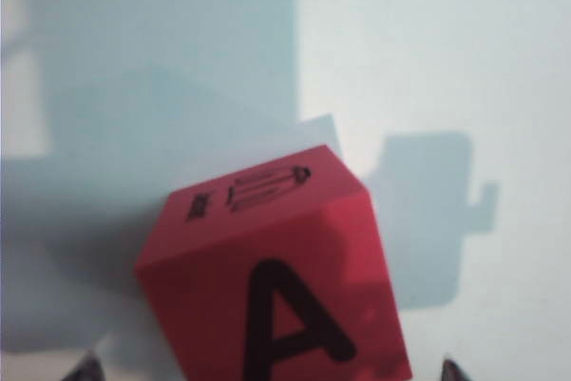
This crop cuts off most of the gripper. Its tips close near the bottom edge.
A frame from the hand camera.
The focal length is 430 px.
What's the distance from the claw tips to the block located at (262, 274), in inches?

Approx. 0.9 in

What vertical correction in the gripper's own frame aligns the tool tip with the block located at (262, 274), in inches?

Up 0.8 in

